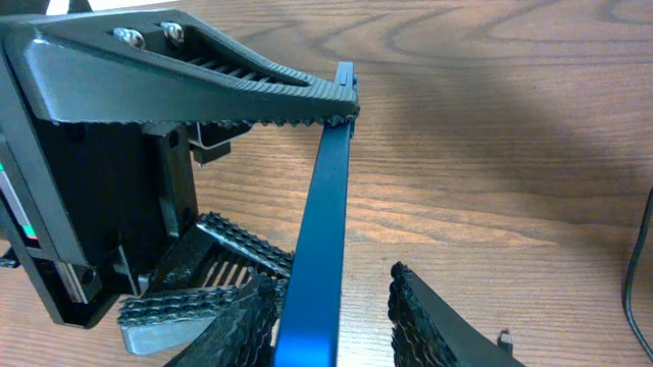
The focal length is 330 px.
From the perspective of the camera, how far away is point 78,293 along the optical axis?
4.65 inches

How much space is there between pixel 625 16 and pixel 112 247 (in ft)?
1.706

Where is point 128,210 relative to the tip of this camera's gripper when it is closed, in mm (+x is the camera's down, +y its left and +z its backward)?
(-25, 70, -24)

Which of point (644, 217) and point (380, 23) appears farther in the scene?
point (380, 23)

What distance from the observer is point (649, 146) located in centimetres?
32.2

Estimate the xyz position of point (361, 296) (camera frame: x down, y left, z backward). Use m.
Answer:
(0.113, -0.038, -0.329)

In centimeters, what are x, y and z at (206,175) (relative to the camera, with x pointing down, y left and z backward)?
(-0.8, 14.0, -39.7)

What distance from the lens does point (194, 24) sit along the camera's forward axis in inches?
4.18

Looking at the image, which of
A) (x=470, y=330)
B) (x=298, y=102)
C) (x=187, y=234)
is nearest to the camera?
(x=470, y=330)

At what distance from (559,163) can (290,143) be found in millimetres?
285

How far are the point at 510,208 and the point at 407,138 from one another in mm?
126

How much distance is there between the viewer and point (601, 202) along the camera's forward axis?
31.5 cm

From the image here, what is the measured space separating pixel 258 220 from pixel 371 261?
0.131 metres

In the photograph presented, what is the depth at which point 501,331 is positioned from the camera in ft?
0.983

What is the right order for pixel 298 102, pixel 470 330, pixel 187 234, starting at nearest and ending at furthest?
pixel 470 330 < pixel 298 102 < pixel 187 234

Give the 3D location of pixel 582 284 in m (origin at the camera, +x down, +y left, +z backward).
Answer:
(0.094, -0.236, -0.299)

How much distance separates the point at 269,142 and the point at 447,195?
0.684ft

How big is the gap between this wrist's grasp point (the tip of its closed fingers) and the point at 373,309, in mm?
251

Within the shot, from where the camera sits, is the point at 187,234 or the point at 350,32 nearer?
the point at 187,234

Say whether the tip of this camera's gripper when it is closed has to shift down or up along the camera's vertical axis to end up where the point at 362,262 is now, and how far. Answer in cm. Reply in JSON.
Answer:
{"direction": "down", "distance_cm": 4.7}

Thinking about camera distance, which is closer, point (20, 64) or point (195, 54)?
point (20, 64)

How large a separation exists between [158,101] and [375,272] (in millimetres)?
292

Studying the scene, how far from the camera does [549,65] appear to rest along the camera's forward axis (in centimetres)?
36.3

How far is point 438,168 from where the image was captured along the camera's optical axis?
35.2cm

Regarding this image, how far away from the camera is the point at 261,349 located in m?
0.075

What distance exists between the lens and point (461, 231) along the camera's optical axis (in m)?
0.330

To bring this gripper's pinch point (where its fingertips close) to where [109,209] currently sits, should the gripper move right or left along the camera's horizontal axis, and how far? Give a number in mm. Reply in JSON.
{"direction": "left", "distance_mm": 70}
